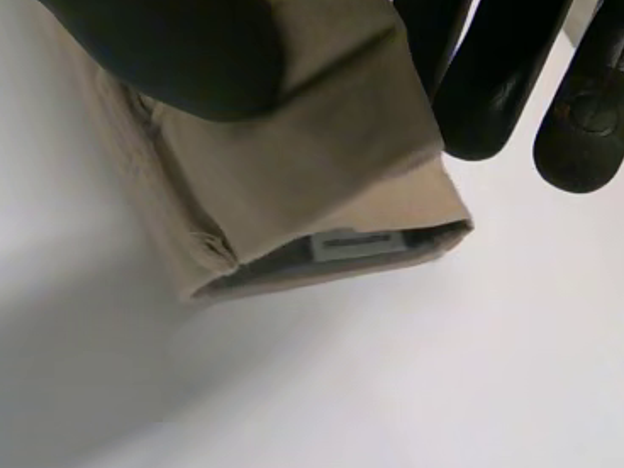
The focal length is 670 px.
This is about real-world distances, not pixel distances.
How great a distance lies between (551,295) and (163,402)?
0.994 ft

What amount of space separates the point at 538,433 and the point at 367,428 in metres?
0.135

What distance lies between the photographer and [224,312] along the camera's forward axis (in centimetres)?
31.0

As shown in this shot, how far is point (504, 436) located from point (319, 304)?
141 mm

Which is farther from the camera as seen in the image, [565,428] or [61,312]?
[565,428]

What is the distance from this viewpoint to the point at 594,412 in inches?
17.72

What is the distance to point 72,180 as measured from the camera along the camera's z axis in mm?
290

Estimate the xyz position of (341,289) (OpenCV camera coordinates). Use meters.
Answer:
(0.016, 0.028, 0.356)

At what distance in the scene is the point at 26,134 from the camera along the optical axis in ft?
0.930

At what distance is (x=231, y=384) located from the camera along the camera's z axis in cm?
29.9

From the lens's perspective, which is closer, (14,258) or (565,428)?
(14,258)

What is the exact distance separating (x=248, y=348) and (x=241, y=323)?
12 mm

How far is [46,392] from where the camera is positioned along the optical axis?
10.09 inches

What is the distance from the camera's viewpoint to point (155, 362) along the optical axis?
28.4 centimetres

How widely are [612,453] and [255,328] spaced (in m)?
0.281

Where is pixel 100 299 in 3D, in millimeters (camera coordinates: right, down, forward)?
(-84, 26, 281)

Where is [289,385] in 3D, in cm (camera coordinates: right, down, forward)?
(-1.0, 6.9, 31.5)

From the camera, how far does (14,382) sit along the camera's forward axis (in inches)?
9.90

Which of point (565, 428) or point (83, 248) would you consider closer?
point (83, 248)

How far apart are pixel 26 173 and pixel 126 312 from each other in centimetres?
6.9

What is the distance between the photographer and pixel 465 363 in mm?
391
